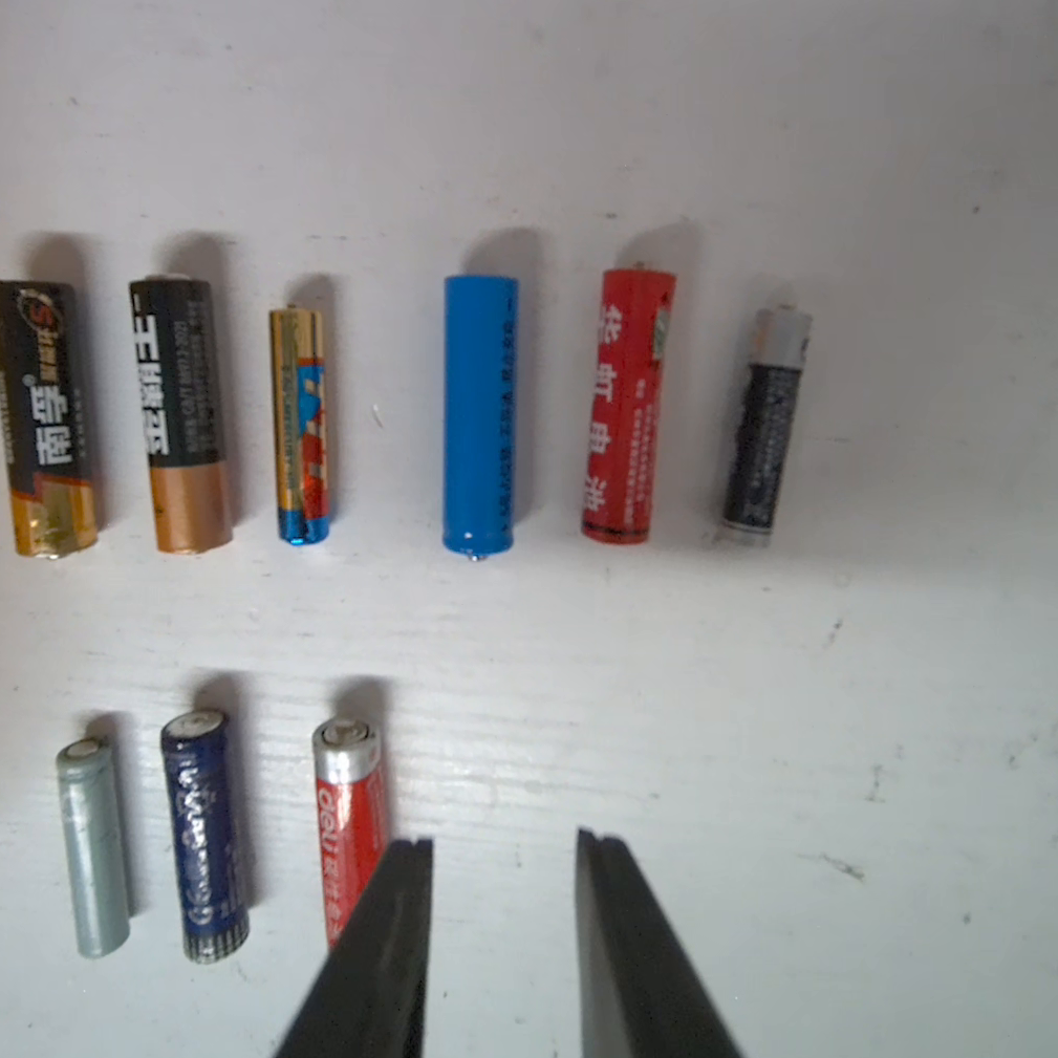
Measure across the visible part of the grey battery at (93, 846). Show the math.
Actual size ≈ 4.4 cm
Edges: (82, 739), (106, 954)
Size in pixels = √((106 - 82)² + (954 - 739)²) = 216 px
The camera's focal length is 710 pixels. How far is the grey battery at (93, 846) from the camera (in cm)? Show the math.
Depth = focal length · actual size / size in pixels = 710 · 4.4 / 216 = 14.5 cm
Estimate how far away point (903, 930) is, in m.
0.156
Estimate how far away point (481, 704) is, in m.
0.150
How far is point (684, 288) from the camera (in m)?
0.136
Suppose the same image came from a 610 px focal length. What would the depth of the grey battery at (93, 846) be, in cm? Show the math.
Depth = focal length · actual size / size in pixels = 610 · 4.4 / 216 = 12.4 cm
